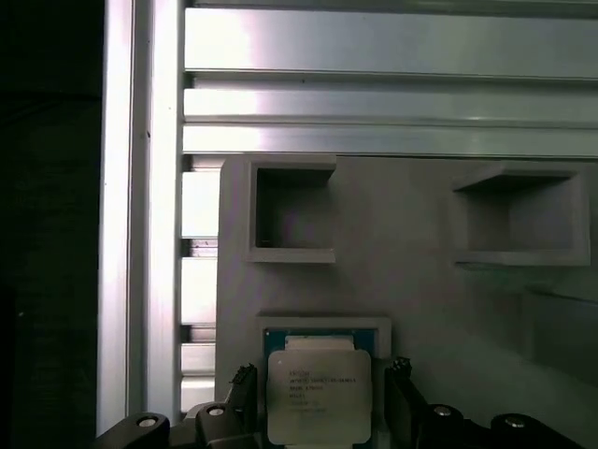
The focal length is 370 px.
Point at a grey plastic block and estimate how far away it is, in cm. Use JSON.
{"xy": [521, 215], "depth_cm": 16.3}
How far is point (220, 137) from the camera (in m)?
0.176
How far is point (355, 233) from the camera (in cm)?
17.1
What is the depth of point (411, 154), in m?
0.179
